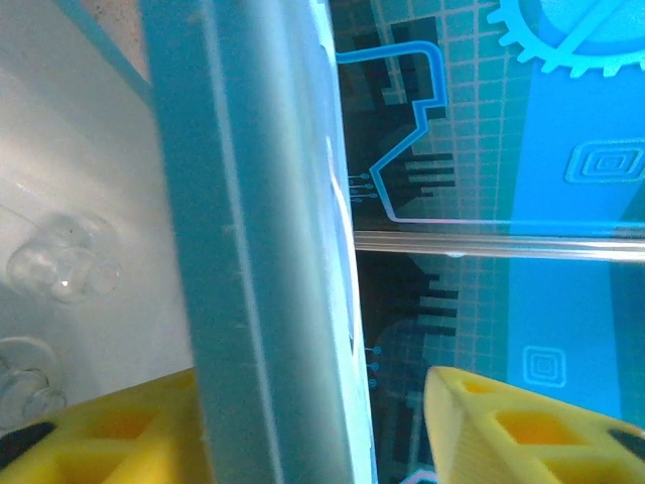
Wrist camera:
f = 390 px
the flat light-blue plastic lid at (251, 232)-the surface at (511, 396) closer to camera	flat light-blue plastic lid at (251, 232)
the surface at (158, 345) depth estimate (cm)	31
depth reading for the surface at (160, 242) (cm)	35
lens-to-surface at (241, 240) distance (cm)	5
the surface at (609, 373) / the flat light-blue plastic lid at (251, 232) distance (cm)	92
